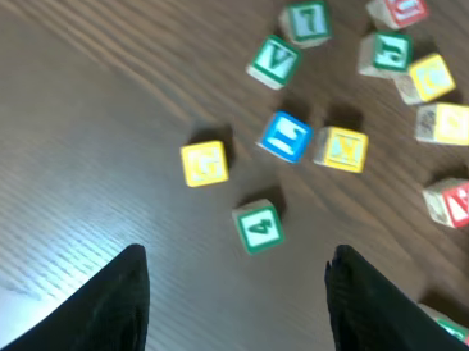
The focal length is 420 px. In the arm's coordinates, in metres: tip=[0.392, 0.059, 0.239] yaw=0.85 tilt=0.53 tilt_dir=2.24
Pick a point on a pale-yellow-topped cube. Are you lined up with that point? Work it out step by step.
Pale-yellow-topped cube: pixel (429, 72)
Going straight down, the gripper lands at: (202, 186)
Offset right in the image ≈ 0.177 m
Offset up in the image ≈ 0.090 m
Image right, in the arm's axes = (cos(yaw), sin(yaw)) = (cos(0.85), sin(0.85)) = (0.660, 0.751)
Image up, in the arm's axes = (-sin(yaw), cos(yaw)) = (-0.751, 0.660)
Move = offset right * image right + offset up * image up = 0.177 * (0.660, 0.751) + 0.090 * (-0.751, 0.660) = (0.049, 0.192) m
Target = tip + move = (0.392, 0.059) + (0.049, 0.192) = (0.441, 0.251) m
Length of the move = sqrt(0.049^2 + 0.192^2) = 0.198 m
Lined up (within 0.02 m)? 0.198 >= 0.02, so no
